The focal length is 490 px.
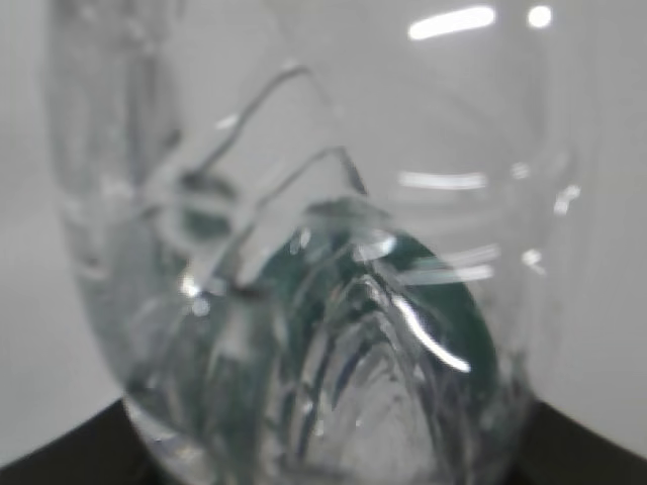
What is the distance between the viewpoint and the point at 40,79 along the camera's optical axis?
0.747 ft

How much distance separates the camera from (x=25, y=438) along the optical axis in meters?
0.208

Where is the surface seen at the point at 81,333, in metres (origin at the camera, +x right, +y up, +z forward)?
(-0.115, -0.052, 0.236)

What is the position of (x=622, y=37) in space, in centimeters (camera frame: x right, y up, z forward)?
(16.9, 10.6, 28.5)

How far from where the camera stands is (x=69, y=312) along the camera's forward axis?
23.1 centimetres

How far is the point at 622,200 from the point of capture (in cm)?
27.8

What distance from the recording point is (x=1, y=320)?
0.203 m

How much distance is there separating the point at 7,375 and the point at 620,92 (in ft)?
1.099

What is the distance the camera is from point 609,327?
275 millimetres

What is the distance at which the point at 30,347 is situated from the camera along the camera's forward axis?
21.4cm

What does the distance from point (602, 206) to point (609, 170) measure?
2.1 centimetres

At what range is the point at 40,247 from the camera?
220mm

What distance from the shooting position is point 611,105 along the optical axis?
0.283 meters

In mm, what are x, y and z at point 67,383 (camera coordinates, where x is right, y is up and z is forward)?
(-118, -73, 229)
